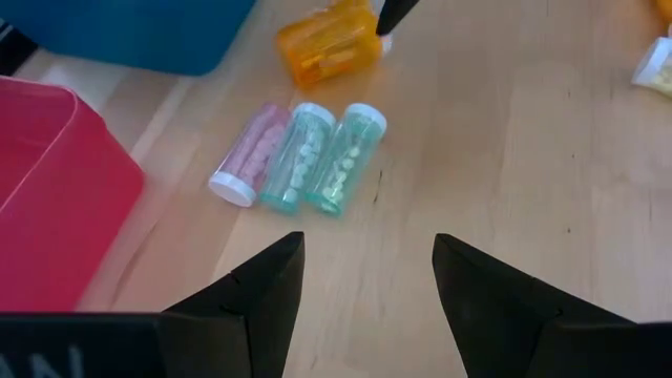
need distance the spot at pixel (x=253, y=27) to the spot at pixel (x=16, y=87)
(in m) Tell me briefly.
Answer:
~0.164 m
What's the depth of the spot at pixel (x=16, y=87) in this frame, in m? Answer in a sentence.
Answer:
It's about 0.178 m away.
depth from camera for the spot at pixel (x=32, y=138)
(in m) Answer in a sentence.
Answer:
I'd estimate 0.238 m.
When you look at this picture and think about how far things are from the camera, which would you say is nearer, the spot at pixel (x=315, y=101) or the spot at pixel (x=376, y=308)? Answer in a sentence.
Answer:
The spot at pixel (x=376, y=308) is closest.
The spot at pixel (x=253, y=27) is it farther from camera than the spot at pixel (x=554, y=168)?
Answer:
Yep
